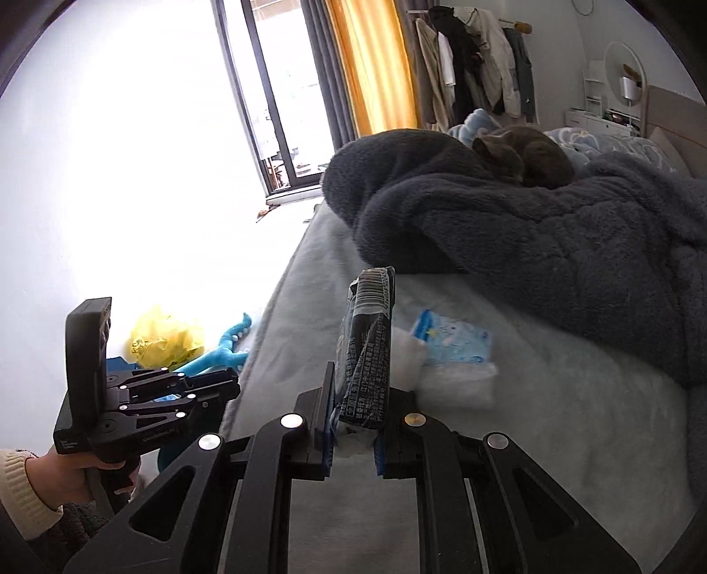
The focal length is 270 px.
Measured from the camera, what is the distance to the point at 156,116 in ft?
2.95

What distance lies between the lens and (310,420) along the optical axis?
0.271 feet

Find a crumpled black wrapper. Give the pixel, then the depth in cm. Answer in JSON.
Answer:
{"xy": [367, 335], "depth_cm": 9.3}

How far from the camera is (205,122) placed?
4.374 feet

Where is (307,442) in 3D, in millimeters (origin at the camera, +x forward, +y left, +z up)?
(73, 14, -44)

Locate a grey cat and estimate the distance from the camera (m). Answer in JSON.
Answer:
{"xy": [526, 154], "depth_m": 0.377}

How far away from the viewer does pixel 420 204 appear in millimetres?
267

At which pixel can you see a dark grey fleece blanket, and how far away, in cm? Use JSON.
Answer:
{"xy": [553, 247], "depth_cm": 22.9}

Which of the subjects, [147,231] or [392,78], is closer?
[147,231]

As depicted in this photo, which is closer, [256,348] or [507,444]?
[507,444]

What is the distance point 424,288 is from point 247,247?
1554 mm

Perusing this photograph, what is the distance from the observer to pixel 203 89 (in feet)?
4.05

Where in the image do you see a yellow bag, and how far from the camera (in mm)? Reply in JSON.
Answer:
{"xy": [164, 338], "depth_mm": 848}

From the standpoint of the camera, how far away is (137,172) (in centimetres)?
85.7

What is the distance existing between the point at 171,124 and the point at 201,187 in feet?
1.53

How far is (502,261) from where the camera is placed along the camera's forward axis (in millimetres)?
242

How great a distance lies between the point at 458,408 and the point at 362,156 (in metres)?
0.33

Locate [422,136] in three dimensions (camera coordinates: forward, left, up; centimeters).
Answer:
(32.9, -9.9, 23.0)

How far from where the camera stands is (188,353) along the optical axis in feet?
2.96

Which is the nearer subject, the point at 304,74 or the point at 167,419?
the point at 167,419

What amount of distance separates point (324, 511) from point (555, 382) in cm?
21.4

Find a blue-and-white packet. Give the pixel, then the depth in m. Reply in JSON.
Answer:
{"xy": [455, 342], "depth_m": 0.229}
